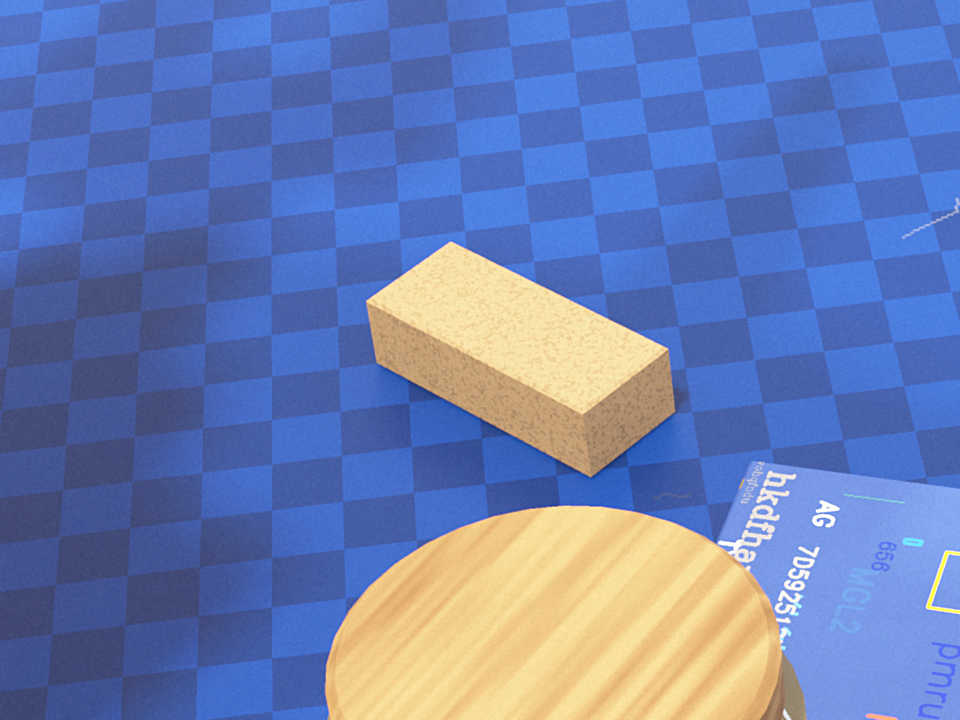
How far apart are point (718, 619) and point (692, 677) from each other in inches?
0.58

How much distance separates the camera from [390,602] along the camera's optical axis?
1.921ft

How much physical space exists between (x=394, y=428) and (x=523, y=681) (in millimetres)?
227

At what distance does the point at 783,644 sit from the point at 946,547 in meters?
0.044

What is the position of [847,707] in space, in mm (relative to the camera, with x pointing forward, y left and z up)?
(660, -74, -70)

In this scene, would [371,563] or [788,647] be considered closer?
[788,647]

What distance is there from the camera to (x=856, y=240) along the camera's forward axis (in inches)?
32.44

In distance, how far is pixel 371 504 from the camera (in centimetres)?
76.6

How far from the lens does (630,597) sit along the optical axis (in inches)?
22.80

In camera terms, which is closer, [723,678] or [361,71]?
[723,678]

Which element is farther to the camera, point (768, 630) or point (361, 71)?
point (361, 71)

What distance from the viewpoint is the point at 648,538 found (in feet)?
1.938

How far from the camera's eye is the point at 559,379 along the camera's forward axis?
29.97 inches

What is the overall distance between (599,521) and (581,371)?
0.555ft

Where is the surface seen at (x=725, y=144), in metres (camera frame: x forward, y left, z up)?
(0.863, -0.065, 0.057)

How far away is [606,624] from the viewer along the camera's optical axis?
57.4 centimetres

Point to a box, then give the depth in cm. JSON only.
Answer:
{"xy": [522, 357], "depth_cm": 76.9}

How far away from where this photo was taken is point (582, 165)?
0.863 meters
